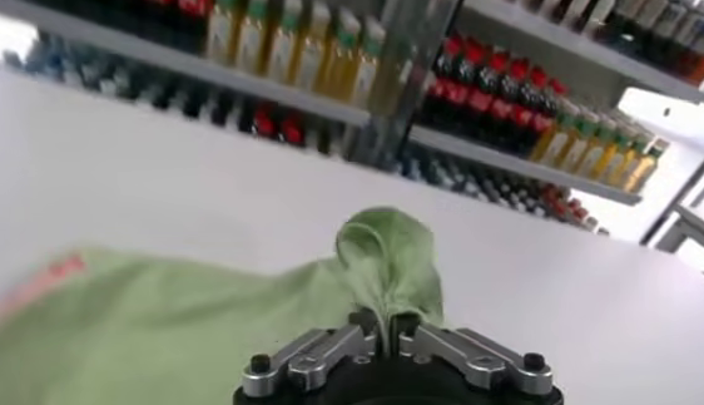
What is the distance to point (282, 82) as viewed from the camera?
3.414 ft

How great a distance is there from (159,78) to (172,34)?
249 millimetres

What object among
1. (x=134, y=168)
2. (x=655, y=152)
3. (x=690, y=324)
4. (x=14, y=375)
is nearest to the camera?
(x=14, y=375)

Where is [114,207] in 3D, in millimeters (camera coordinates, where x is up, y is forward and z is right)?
(-4, 344, -197)

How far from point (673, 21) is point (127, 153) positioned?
4.547 feet

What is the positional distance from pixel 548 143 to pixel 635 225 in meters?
1.35

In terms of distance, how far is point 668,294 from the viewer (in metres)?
0.60

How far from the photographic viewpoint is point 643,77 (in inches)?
46.68

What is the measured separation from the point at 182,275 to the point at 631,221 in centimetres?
247.3

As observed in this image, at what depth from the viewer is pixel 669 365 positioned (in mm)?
437

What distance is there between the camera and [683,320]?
53.9cm

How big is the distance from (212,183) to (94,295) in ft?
0.60

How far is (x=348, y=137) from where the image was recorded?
4.382 ft

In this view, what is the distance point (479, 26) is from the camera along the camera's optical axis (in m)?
1.32

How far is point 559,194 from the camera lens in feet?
4.85

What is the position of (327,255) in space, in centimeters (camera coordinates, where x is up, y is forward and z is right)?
(-5.0, 39.1, -2.3)

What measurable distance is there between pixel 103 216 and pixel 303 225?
0.572 feet

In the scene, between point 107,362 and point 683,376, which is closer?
point 107,362

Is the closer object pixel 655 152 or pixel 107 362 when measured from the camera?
pixel 107 362

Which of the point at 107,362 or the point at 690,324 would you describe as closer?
the point at 107,362

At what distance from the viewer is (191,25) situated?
96.5 centimetres

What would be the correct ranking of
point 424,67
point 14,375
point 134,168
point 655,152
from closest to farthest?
point 14,375 < point 134,168 < point 424,67 < point 655,152

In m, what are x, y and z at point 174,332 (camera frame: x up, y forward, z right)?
(-0.083, 0.261, -0.113)
